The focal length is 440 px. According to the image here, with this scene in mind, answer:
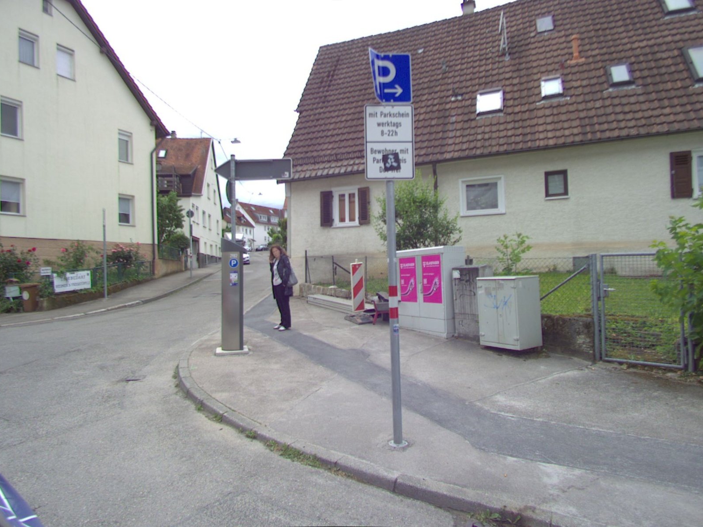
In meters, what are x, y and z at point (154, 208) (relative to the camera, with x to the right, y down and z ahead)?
(-10.24, -2.77, 22.43)

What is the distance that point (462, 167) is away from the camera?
12.8 m

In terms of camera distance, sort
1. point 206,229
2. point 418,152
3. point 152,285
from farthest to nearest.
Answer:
point 206,229 > point 152,285 > point 418,152

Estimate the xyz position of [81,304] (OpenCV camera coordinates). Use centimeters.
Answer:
(-929, 136, 1486)

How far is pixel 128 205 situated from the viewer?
70.9 feet

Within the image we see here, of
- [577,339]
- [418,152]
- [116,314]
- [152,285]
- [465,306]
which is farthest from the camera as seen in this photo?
[152,285]

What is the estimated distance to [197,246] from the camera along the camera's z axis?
37750 mm

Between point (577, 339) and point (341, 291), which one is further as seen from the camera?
point (341, 291)

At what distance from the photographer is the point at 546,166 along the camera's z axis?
12016mm

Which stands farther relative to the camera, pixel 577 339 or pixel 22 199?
pixel 22 199

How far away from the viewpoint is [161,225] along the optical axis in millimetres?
25938

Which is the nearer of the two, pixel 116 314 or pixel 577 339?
pixel 577 339

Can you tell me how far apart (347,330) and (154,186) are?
58.0 feet

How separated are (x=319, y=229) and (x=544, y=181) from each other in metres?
6.79

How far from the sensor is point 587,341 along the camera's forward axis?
20.1ft

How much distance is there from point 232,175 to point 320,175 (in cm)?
653

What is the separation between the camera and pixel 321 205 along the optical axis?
14.3 metres

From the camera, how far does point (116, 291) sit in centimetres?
1717

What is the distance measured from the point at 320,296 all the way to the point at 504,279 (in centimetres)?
731

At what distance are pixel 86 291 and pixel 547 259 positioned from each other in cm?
1504

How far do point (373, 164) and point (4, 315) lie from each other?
15.9 metres

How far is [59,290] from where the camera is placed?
14228 mm

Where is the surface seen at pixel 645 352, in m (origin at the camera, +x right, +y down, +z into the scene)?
(4.08, 1.20, 6.22)
